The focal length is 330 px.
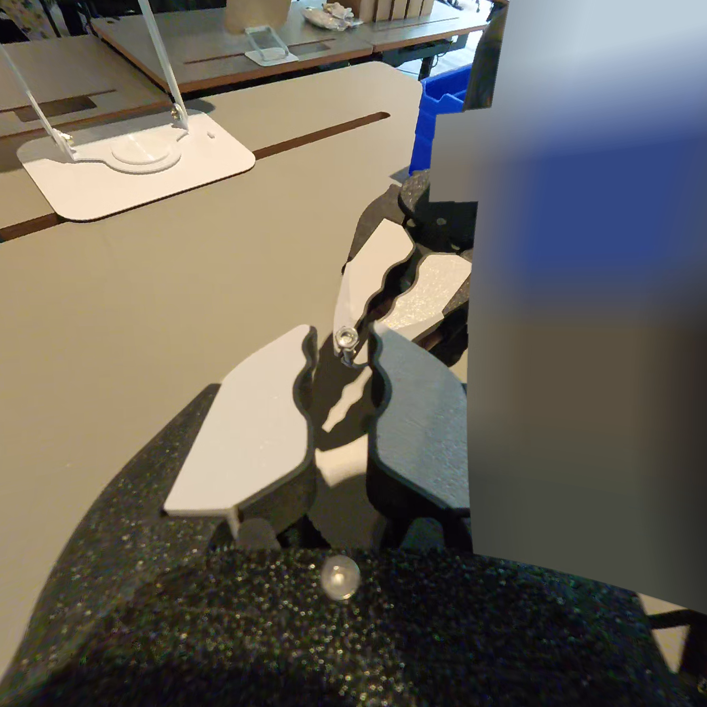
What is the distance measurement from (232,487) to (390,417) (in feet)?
0.135

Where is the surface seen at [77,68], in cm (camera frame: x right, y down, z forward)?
(-119.5, -123.3, 138.2)

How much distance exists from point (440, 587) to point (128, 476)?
64 millimetres

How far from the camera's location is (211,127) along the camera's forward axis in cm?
43.6

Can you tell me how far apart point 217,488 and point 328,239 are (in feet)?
1.085

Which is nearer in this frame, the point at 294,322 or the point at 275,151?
the point at 294,322

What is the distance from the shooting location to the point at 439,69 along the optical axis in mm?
3618

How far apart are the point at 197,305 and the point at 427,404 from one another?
26.0 cm

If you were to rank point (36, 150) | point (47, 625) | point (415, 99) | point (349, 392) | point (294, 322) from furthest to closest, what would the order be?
1. point (415, 99)
2. point (36, 150)
3. point (294, 322)
4. point (349, 392)
5. point (47, 625)

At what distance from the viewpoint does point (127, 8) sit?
5.938ft

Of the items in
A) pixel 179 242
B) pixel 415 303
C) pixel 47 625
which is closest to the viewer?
pixel 47 625

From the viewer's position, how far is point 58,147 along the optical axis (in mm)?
348

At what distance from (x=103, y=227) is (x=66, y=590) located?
37.7 cm

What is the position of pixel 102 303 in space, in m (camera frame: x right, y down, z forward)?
(-0.216, -0.043, 0.274)

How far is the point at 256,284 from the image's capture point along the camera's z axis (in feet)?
1.017

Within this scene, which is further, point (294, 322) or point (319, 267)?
point (319, 267)

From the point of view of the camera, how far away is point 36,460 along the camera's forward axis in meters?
0.205

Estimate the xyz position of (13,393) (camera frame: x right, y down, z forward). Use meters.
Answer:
(-0.243, 0.028, 0.224)

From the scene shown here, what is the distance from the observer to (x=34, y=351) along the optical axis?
0.242 m

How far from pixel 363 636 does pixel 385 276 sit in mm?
165

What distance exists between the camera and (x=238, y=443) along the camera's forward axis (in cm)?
7.6

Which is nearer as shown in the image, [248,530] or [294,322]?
[248,530]

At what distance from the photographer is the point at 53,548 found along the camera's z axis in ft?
0.601
